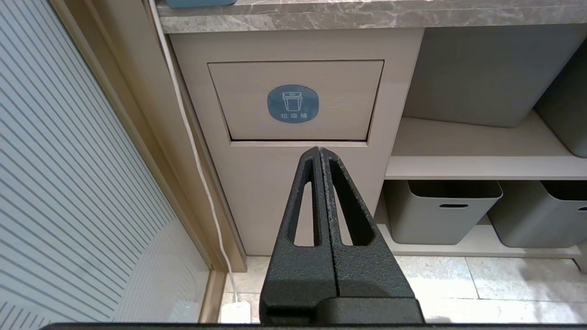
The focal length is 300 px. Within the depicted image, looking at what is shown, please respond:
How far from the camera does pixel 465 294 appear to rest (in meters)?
0.97

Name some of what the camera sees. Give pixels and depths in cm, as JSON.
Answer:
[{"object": "round blue sticker", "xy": [296, 100], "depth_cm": 57.3}]

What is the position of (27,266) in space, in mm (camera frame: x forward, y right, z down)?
(338, -298, 111)

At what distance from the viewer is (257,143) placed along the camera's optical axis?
662 mm

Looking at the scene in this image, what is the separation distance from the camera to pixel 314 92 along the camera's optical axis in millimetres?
556

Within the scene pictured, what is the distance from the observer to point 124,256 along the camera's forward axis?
50.5 centimetres

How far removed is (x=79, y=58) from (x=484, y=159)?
0.86 m

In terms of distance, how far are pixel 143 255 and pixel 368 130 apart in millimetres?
505

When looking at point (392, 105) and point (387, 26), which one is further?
point (392, 105)

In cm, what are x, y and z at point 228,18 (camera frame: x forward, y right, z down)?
(41.3, -8.8, -20.6)

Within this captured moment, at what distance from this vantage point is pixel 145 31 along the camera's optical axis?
16.51 inches

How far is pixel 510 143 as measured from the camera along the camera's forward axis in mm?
796

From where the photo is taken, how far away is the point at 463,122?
2.780 ft

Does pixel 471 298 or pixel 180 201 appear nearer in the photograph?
pixel 180 201

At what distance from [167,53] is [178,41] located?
0.05 m

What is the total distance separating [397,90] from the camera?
0.54m

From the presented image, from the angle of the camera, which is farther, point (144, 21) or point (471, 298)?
point (471, 298)

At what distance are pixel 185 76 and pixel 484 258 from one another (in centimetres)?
111.0
